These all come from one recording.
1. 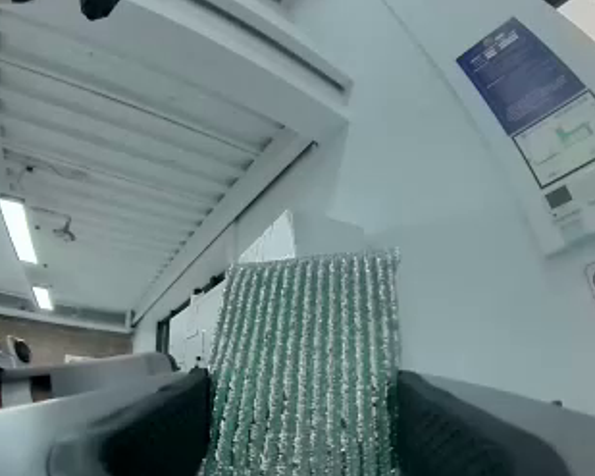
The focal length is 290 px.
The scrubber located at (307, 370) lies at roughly 0.10 meters from the camera.
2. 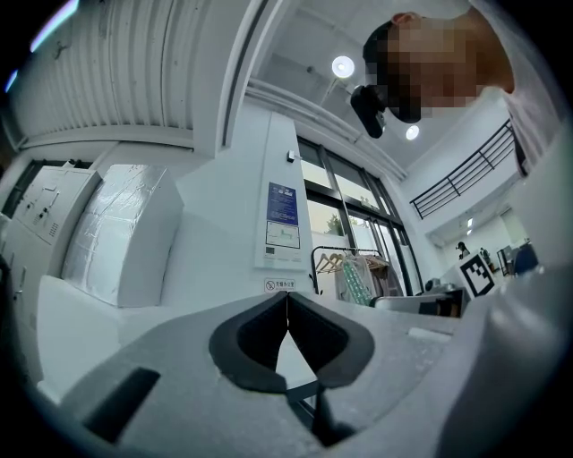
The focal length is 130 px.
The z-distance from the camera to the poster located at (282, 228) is 1.16 meters.
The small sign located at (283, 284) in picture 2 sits 0.98 meters from the camera.
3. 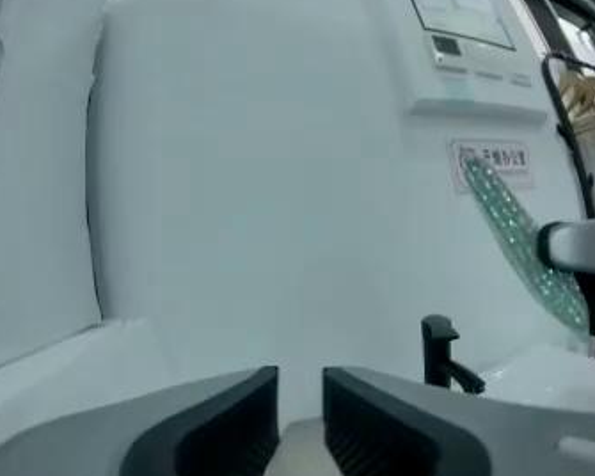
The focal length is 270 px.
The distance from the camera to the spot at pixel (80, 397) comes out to 0.18 meters.
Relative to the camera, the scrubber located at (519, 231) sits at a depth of 0.11 meters.
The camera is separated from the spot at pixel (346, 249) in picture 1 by 1.06 meters.
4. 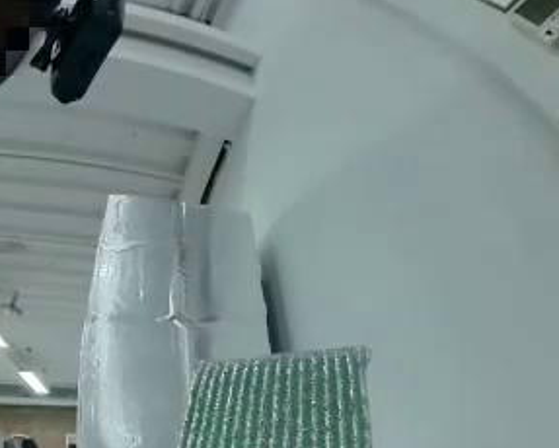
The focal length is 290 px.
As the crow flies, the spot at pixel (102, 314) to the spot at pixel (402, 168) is 0.57 meters.
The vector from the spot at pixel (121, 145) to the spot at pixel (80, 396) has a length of 1.49 meters.
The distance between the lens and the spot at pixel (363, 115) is 0.62 meters.
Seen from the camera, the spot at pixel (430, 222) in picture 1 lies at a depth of 1.03 meters.
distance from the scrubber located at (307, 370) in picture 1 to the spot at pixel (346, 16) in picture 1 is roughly 2.46 meters
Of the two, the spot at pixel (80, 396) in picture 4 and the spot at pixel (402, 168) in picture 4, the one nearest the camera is the spot at pixel (80, 396) in picture 4.
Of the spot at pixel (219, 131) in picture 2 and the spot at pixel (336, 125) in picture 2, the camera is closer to the spot at pixel (219, 131) in picture 2.
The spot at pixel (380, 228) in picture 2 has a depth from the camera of 2.69 meters.
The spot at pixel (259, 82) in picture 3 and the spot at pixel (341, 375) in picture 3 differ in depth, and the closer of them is the spot at pixel (341, 375) in picture 3.
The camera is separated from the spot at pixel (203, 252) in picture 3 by 0.40 meters.
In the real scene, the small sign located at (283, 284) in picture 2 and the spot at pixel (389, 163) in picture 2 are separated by 6.02 meters, point to point.
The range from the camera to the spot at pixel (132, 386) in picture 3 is 0.27 meters.
